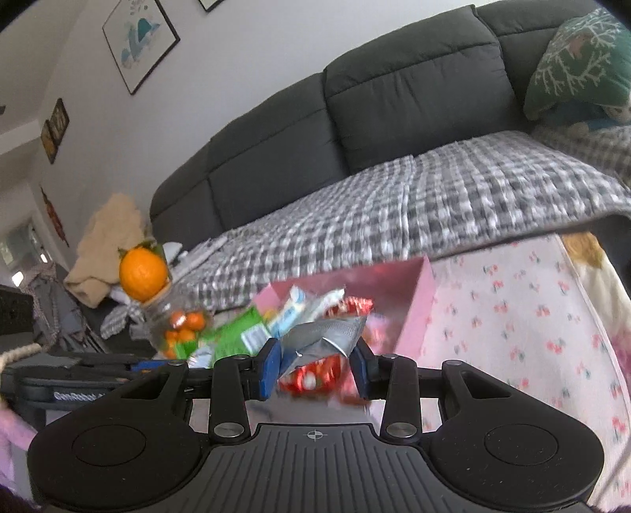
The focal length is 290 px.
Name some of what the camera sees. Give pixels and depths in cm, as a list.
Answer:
- pink box [418, 312]: 26.1 cm

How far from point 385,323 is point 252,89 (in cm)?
121.1

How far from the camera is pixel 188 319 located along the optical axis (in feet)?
1.67

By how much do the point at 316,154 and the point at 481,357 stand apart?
0.84 meters

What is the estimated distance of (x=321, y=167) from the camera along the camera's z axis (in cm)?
90.8

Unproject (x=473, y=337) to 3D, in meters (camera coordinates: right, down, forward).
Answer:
(0.144, 0.059, 0.236)

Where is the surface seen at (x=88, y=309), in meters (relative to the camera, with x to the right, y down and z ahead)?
(-1.089, 0.176, 1.084)

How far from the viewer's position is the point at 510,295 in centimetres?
24.8

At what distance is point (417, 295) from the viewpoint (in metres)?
0.26

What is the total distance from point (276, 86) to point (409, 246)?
3.385ft

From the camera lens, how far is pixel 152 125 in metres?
1.34

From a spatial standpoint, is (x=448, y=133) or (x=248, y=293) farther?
(x=448, y=133)

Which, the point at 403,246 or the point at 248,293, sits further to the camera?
the point at 248,293

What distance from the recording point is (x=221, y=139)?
1.14 meters

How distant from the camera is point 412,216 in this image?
386mm

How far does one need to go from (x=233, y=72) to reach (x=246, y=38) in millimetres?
172

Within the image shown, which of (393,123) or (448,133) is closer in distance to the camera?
(448,133)

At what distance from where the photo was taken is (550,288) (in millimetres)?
221
